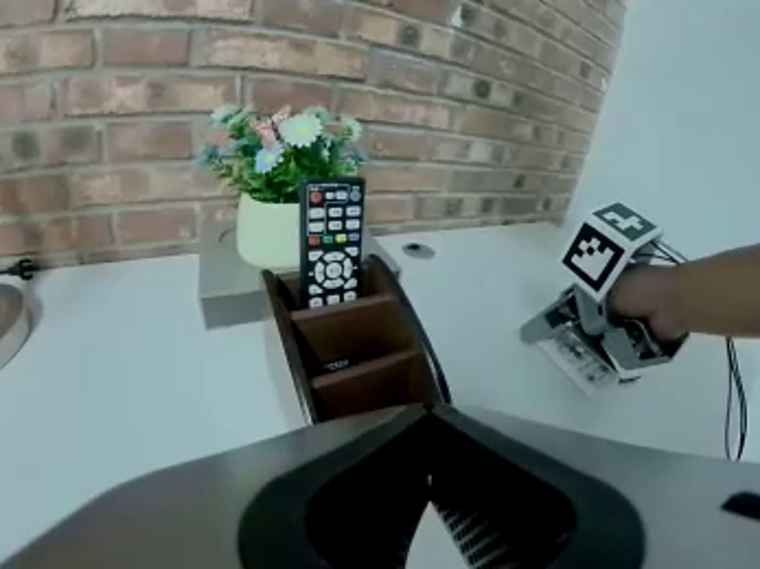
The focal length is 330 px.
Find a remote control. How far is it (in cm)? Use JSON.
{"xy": [331, 204], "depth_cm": 23.5}
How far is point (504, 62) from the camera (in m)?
0.58
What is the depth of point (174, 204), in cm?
39.3
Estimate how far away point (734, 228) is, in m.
0.60
